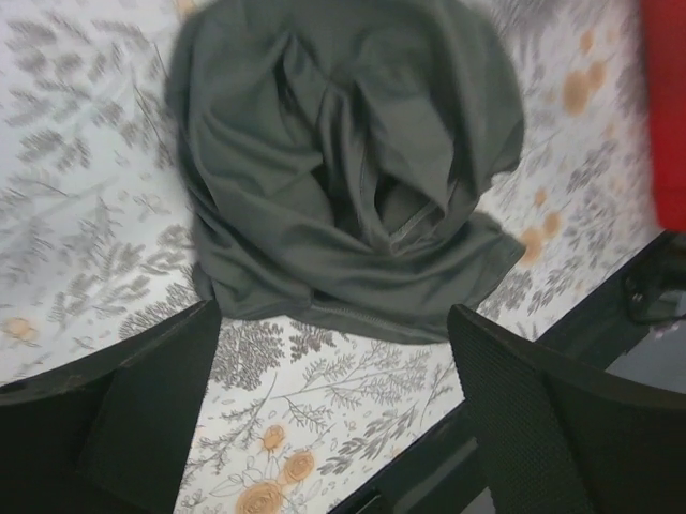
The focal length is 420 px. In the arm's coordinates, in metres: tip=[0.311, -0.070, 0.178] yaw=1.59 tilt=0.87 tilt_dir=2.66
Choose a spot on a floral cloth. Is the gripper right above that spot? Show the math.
Floral cloth: pixel (311, 407)
Where the gripper would land: (226, 261)
Offset right in the picture: about 0.072 m
Offset up in the picture: about -0.129 m
Picture right, in the arm's axes = (cos(yaw), sin(yaw)) = (cos(1.59), sin(1.59)) = (-0.019, 1.000)
Picture up, in the arm's axes = (-sin(yaw), cos(yaw)) = (-1.000, -0.019)
Move = offset right * picture right + offset up * picture up = 0.072 * (-0.019, 1.000) + (-0.129) * (-1.000, -0.019) = (0.128, 0.074) m
Goal = tip + move = (0.311, -0.070) + (0.128, 0.074) = (0.439, 0.004) m
Length of the move = sqrt(0.128^2 + 0.074^2) = 0.148 m
Lined up (within 0.02 m)? 0.148 >= 0.02, so no
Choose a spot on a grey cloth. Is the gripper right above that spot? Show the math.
Grey cloth: pixel (348, 127)
Where the gripper would land: (226, 261)
Offset right in the picture: about 0.077 m
Offset up in the picture: about 0.087 m
Picture right, in the arm's axes = (cos(yaw), sin(yaw)) = (cos(1.59), sin(1.59)) = (-0.019, 1.000)
Picture up, in the arm's axes = (-sin(yaw), cos(yaw)) = (-1.000, -0.019)
Move = offset right * picture right + offset up * picture up = 0.077 * (-0.019, 1.000) + 0.087 * (-1.000, -0.019) = (-0.088, 0.075) m
Goal = tip + move = (0.311, -0.070) + (-0.088, 0.075) = (0.223, 0.005) m
Length of the move = sqrt((-0.088)^2 + 0.075^2) = 0.116 m
Lined up (within 0.02 m)? 0.116 >= 0.02, so no
